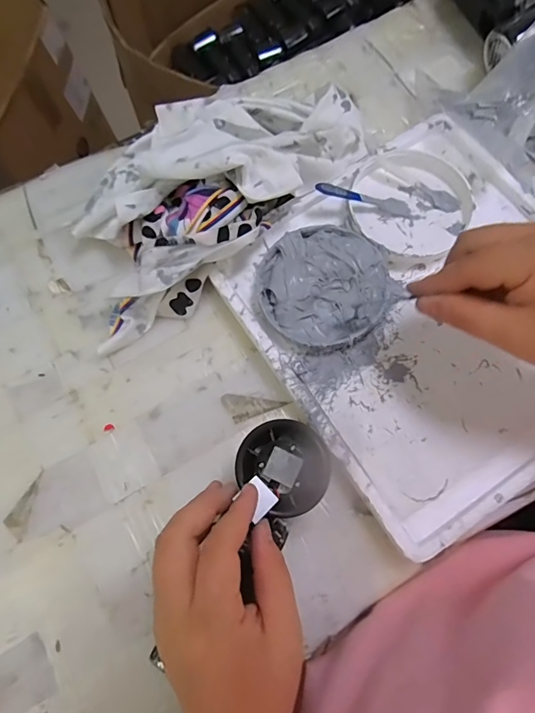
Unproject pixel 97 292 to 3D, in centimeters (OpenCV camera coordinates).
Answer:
(-14.2, -5.4, 36.6)

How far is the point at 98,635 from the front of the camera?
0.963ft

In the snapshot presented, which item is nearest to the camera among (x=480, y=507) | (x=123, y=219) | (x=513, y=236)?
(x=513, y=236)

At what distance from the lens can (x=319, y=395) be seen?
32.4 cm

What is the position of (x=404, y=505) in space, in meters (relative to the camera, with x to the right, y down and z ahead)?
(0.093, 0.101, 0.298)

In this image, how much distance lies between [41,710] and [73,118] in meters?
1.05

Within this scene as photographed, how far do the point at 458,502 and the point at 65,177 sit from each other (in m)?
0.42

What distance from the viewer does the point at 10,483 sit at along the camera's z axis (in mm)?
321

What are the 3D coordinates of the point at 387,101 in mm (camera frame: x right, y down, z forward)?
(115, -245, 421)

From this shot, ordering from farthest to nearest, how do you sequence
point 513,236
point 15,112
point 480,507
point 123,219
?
1. point 15,112
2. point 123,219
3. point 480,507
4. point 513,236

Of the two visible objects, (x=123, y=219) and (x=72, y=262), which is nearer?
(x=123, y=219)

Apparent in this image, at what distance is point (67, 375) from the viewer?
345mm

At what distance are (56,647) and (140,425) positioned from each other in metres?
0.15

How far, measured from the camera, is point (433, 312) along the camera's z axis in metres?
0.27

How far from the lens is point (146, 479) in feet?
1.06

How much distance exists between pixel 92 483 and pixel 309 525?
0.527 feet

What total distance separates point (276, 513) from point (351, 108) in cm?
33.9

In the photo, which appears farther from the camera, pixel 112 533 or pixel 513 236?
pixel 112 533

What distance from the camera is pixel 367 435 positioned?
0.31m

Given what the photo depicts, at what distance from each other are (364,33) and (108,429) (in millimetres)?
453

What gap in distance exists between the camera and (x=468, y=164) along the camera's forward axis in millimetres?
378

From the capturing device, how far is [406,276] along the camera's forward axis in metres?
0.35

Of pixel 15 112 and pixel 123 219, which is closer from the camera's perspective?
pixel 123 219
